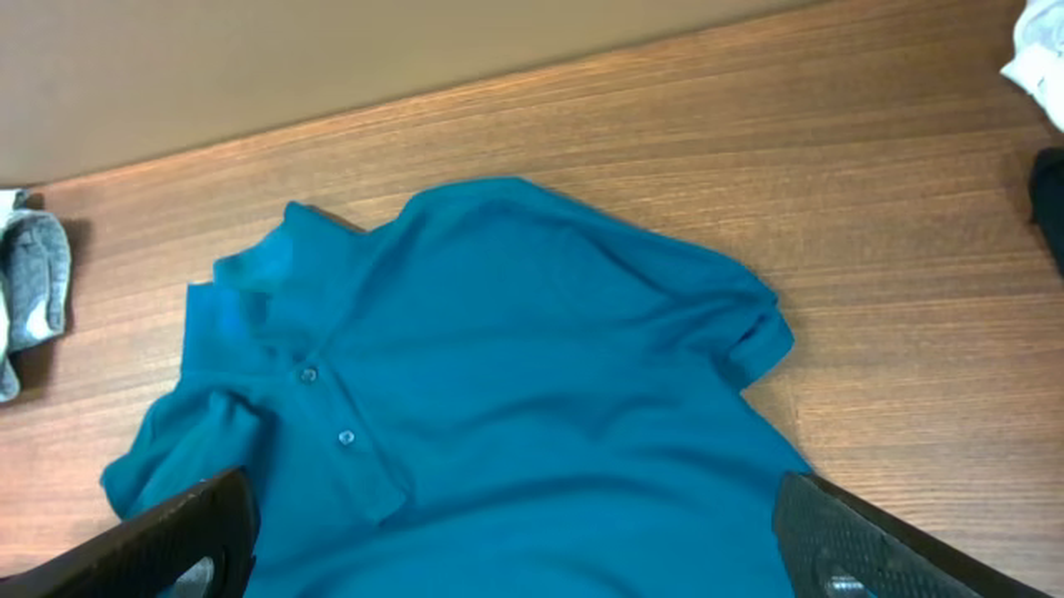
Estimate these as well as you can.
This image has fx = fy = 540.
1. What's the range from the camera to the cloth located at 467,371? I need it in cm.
40.1 centimeters.
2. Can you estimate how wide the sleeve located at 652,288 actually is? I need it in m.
0.081 meters.
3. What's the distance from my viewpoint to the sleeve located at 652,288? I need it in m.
0.375 meters.
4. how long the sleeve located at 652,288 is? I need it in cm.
17.3 centimeters.
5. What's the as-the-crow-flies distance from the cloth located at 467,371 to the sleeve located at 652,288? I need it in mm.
147 millimeters.
